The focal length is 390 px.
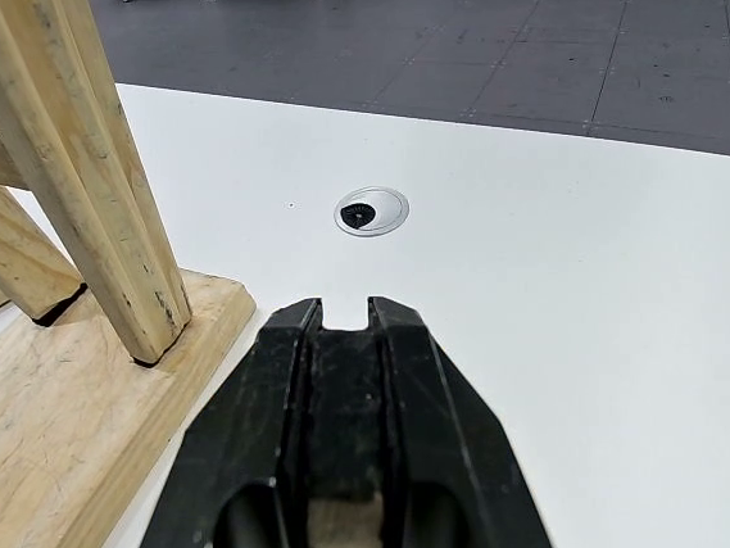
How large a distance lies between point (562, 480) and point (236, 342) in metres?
0.182

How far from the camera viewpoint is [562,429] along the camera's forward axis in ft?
0.589

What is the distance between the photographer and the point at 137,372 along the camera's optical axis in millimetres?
199

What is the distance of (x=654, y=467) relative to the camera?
165 mm

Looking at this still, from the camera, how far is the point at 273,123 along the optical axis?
41.3cm

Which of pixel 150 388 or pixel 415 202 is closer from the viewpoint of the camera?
pixel 150 388

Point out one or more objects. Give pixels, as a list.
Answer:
- round cable grommet [373,209]

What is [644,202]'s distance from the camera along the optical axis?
0.264m

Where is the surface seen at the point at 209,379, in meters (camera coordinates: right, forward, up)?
(-0.088, 0.216, -0.060)

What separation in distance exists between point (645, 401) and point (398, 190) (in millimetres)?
206

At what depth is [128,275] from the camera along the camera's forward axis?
0.555 feet

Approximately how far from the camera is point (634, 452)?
17.0 cm

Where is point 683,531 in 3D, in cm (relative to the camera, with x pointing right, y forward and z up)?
(12.2, 15.0, -9.9)

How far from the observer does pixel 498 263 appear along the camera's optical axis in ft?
0.820

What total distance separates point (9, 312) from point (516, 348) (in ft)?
1.143

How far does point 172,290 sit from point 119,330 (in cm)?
3.0

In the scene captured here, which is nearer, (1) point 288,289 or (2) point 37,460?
(2) point 37,460

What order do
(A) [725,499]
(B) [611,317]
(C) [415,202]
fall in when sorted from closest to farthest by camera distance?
(A) [725,499]
(B) [611,317]
(C) [415,202]
